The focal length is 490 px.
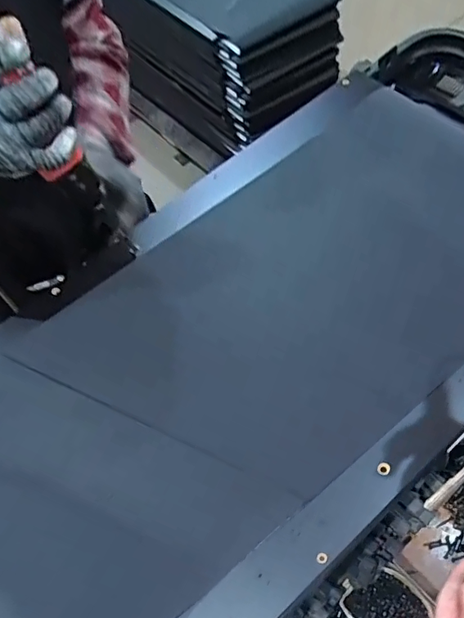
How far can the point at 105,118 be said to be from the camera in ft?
2.802

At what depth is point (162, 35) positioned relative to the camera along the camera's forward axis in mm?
1914

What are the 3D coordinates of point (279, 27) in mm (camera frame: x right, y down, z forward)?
(171, -720, 1655)

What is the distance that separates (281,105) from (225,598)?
65.30 inches

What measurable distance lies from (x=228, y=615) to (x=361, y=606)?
313mm

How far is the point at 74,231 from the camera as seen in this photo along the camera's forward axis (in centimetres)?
87.7

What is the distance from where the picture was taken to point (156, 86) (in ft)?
7.178

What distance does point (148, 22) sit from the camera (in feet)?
6.325

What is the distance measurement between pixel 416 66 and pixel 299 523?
0.770 m

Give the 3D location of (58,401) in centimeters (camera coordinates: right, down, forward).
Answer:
(-18.6, 11.7, 59.1)

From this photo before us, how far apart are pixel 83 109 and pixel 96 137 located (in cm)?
3.7

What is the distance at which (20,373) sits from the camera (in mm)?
629

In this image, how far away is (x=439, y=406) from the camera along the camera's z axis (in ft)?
1.574

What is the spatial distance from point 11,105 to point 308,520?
45.8 centimetres

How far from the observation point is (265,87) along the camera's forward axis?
5.729 ft

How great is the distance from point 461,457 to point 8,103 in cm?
77.1

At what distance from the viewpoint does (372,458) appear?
457 mm

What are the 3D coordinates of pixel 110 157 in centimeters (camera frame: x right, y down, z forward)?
(-14.8, -17.7, 81.0)
